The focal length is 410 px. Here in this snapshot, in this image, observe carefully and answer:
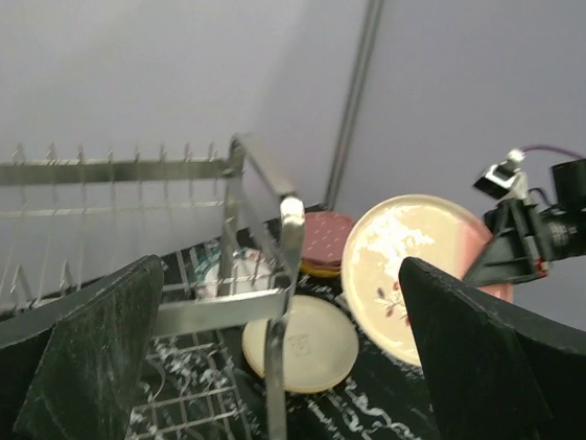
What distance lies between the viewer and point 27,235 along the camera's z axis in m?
0.677

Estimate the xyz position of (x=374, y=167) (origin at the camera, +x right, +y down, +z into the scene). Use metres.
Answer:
(0.213, -0.137, 1.065)

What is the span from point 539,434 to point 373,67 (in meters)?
1.012

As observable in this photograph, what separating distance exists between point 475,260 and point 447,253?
0.110 ft

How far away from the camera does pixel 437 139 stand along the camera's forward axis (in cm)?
91.7

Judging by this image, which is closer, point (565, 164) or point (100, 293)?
point (100, 293)

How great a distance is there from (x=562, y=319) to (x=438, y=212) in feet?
1.662

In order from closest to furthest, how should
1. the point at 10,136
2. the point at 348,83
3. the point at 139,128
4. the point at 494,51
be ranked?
the point at 10,136, the point at 139,128, the point at 494,51, the point at 348,83

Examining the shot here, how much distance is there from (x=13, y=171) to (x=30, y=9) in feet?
0.811

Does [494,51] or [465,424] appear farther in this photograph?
[494,51]

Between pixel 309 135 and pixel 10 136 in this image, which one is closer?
pixel 10 136

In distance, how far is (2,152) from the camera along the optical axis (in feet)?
1.928

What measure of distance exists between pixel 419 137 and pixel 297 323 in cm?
51.2

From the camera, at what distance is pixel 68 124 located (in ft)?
2.065

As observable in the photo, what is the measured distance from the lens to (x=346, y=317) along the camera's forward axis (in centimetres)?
76.9

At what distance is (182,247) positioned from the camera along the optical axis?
0.932m

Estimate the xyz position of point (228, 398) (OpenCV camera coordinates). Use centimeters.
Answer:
(-10.2, 28.1, 64.0)

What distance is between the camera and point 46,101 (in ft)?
1.943

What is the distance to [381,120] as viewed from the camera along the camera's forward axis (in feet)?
3.317

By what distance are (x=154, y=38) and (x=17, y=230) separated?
1.257 feet

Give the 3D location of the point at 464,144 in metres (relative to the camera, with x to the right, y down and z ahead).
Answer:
(0.369, -0.162, 0.873)

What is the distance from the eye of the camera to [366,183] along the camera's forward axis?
1.099m

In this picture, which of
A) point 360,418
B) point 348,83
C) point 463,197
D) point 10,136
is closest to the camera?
point 10,136
